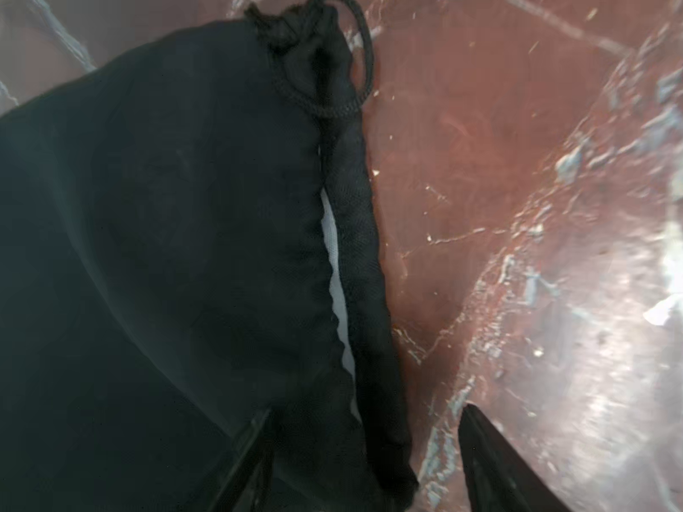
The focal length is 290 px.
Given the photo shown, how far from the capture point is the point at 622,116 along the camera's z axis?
85 millimetres

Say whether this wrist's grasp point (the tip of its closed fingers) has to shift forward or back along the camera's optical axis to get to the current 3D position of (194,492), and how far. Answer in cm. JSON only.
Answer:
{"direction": "back", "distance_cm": 2.9}

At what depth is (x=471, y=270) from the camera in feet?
0.353

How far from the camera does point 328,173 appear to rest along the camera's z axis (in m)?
0.117

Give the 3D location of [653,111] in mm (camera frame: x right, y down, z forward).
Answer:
(99, -43, 82)

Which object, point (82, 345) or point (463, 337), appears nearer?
point (463, 337)

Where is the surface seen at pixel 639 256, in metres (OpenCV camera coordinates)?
(0.100, 0.000, 0.087)

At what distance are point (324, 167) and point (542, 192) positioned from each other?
0.082 meters

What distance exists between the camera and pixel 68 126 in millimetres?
130

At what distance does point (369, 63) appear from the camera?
0.113m

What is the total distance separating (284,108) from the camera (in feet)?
0.365

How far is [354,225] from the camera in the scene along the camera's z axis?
117mm

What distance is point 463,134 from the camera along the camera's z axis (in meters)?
0.103

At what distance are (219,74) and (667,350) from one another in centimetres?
18.2

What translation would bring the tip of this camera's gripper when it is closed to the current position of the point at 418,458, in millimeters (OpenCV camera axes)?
(25, 33, 29)

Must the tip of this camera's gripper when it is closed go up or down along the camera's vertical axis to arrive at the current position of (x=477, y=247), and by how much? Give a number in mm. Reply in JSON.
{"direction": "up", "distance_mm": 53}

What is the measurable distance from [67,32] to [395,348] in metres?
0.238

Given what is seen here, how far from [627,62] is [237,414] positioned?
168 millimetres

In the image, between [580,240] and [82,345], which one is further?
[82,345]

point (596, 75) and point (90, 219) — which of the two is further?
point (90, 219)

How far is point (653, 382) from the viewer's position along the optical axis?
0.089m

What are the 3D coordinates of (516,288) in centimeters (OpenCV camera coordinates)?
(6.6, 1.1, 10.2)

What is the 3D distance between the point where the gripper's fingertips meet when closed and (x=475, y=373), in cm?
4.8

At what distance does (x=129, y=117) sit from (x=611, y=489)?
0.736ft

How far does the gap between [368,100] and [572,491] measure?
0.163 m
